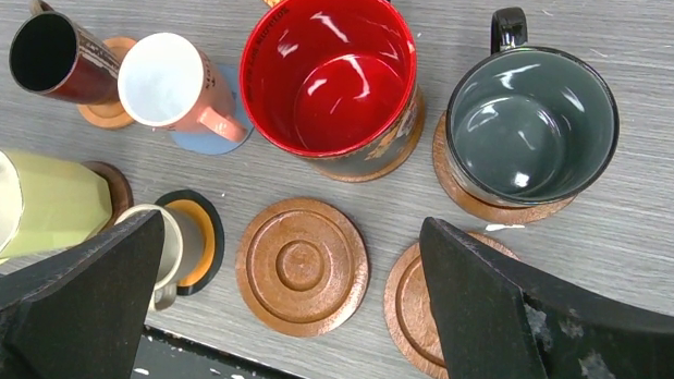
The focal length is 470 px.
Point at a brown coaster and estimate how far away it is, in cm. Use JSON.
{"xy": [302, 257], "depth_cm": 37.8}
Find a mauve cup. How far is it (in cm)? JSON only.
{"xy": [68, 81], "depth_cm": 35.9}
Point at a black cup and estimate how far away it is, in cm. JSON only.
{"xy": [532, 108], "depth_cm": 33.3}
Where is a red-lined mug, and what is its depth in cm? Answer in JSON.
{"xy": [330, 92], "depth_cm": 37.0}
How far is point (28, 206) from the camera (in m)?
0.327
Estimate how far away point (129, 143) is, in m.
0.444
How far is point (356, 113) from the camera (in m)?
0.365
